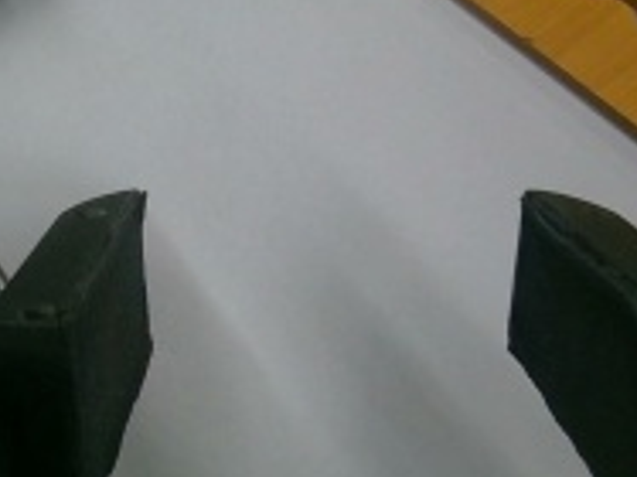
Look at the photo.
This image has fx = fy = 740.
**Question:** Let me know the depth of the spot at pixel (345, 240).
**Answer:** 17 cm.

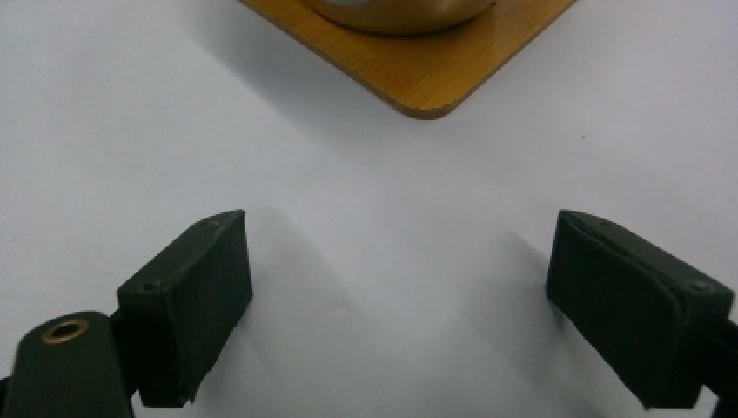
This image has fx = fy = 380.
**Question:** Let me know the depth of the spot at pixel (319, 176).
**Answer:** 12 cm.

